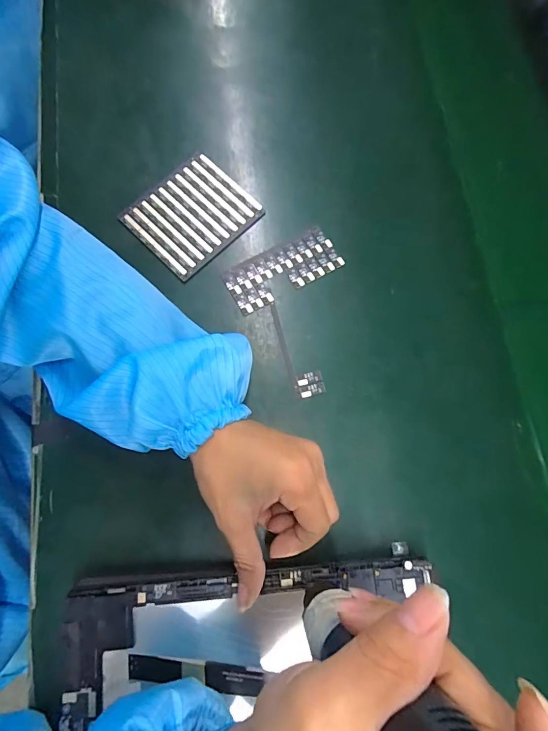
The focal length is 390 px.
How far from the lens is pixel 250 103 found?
0.417 meters

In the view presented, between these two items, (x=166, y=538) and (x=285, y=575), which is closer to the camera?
(x=285, y=575)

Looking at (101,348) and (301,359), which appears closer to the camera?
(101,348)

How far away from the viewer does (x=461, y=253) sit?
1.181 feet

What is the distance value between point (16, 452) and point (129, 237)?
228 millimetres

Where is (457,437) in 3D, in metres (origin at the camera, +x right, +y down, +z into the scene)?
(0.147, 0.058, 0.317)

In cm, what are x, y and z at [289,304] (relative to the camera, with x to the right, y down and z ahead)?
(1.3, -5.2, 33.5)

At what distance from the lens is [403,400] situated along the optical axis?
1.058ft

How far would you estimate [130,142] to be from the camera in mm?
376

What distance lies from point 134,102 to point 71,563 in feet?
1.394

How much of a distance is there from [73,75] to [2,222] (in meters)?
0.250

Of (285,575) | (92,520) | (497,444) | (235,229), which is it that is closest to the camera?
(285,575)

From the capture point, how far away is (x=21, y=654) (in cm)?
37.3

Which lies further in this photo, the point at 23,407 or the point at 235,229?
the point at 23,407

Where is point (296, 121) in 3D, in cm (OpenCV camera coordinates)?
(2.2, -24.6, 40.7)

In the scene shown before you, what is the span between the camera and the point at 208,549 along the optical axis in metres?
0.284

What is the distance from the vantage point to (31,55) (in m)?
0.566

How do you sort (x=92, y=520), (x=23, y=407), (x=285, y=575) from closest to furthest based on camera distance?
1. (x=285, y=575)
2. (x=92, y=520)
3. (x=23, y=407)

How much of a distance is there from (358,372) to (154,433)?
0.559 feet

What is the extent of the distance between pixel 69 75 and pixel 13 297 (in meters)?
0.272

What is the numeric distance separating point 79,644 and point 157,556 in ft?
0.223

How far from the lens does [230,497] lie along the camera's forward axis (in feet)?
0.778

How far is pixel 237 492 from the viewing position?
0.772 feet
